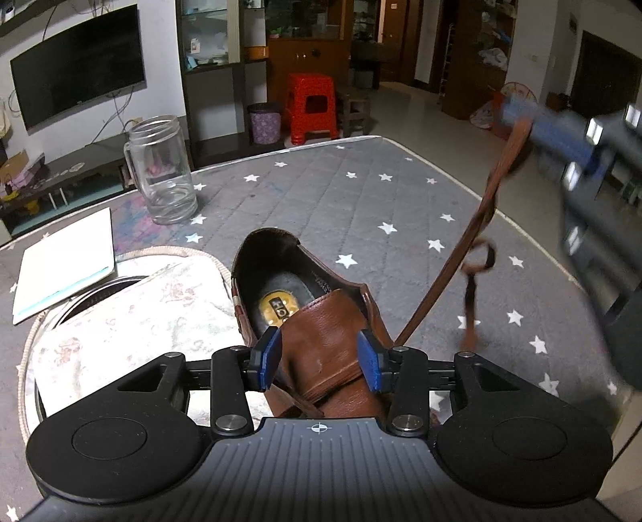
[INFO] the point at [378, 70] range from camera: 347.2 centimetres
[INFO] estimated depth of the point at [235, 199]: 41.4 centimetres
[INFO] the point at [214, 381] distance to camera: 7.7 centimetres
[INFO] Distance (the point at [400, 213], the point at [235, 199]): 23.4 centimetres
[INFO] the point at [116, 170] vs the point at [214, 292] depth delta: 114.7 centimetres
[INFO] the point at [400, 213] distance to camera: 40.5 centimetres
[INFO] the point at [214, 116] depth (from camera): 188.0 centimetres
